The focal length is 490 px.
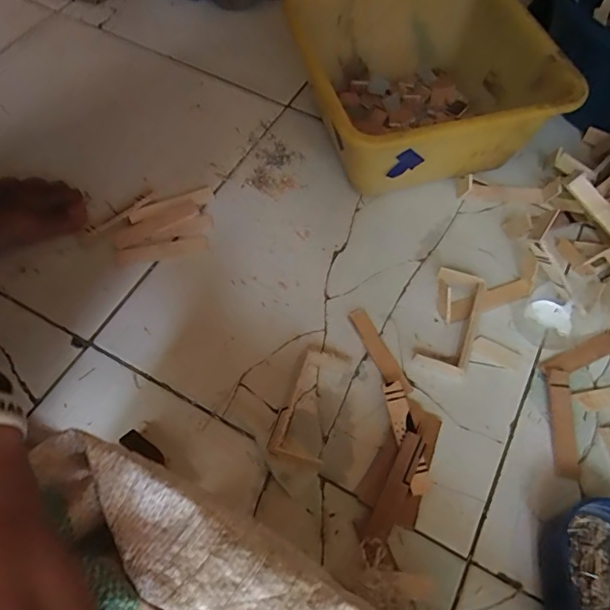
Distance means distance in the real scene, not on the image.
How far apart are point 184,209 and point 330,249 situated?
0.567 feet

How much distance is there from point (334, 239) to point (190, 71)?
359 mm

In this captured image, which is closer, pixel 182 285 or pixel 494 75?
pixel 182 285

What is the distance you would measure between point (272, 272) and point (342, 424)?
17.9 centimetres

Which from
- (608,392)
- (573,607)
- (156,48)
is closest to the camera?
(573,607)

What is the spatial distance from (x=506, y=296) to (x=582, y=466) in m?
0.18

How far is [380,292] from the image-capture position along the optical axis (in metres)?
0.52

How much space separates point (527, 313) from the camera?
1.631 ft

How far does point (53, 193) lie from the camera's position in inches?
21.98

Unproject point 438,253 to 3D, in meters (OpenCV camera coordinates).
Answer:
(0.149, -0.057, 0.540)

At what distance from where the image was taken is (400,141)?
0.45m

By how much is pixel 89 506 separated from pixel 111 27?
0.75 m

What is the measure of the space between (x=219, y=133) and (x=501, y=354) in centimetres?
43.2

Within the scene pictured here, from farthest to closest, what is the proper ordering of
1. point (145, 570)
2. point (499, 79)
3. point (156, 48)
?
1. point (156, 48)
2. point (499, 79)
3. point (145, 570)

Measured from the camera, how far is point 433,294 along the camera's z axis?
51.9 cm

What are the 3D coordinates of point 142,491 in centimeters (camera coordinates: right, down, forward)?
(-7.5, 8.6, 22.4)

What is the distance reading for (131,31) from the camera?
0.74 metres

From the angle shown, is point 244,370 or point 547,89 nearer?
point 244,370

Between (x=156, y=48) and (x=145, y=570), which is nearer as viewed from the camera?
(x=145, y=570)

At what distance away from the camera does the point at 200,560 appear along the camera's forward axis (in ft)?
0.67

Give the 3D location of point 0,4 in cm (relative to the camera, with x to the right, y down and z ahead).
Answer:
(-47.1, -46.6, 75.2)

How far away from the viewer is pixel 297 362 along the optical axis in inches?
18.78

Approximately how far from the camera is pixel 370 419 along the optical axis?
17.65 inches
